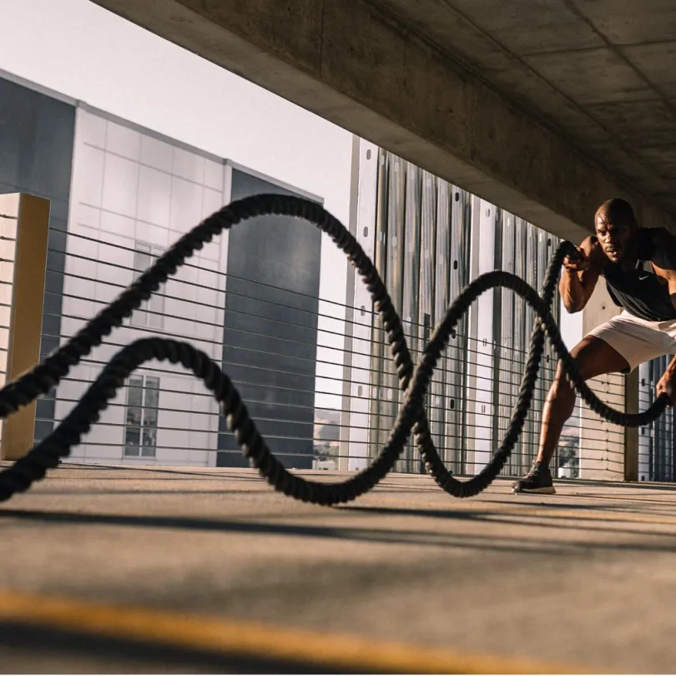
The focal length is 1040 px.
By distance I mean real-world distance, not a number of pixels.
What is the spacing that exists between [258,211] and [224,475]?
2.83m

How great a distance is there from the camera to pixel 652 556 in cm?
220

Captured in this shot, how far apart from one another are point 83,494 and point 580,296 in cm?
284

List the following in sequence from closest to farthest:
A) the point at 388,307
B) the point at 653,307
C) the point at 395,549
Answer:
the point at 395,549, the point at 388,307, the point at 653,307

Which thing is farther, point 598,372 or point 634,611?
point 598,372

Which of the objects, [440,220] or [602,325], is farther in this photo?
[440,220]

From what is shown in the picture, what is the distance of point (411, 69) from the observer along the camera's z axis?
7227 millimetres

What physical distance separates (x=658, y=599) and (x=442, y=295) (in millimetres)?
9578

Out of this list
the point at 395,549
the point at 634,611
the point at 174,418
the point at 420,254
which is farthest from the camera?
the point at 174,418

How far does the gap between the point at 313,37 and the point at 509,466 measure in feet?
23.8

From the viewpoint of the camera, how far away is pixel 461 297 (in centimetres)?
407

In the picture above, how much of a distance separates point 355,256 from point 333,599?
2392 millimetres

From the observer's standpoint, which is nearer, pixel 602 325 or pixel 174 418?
pixel 602 325

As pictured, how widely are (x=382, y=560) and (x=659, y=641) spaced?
773 mm

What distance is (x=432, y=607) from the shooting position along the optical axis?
56.2 inches

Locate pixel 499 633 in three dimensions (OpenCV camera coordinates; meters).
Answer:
(0.19, 0.35, 1.24)

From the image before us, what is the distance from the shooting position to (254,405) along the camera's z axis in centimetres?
2605

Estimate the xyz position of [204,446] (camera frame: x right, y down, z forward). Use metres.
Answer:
(-2.94, 2.37, 22.78)

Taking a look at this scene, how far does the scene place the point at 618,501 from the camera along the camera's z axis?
4820 mm

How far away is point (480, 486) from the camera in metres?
4.24

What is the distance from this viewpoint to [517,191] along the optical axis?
8789mm

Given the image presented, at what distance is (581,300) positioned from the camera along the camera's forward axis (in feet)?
16.9

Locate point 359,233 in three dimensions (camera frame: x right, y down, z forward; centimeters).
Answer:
(21, -103, 1021)
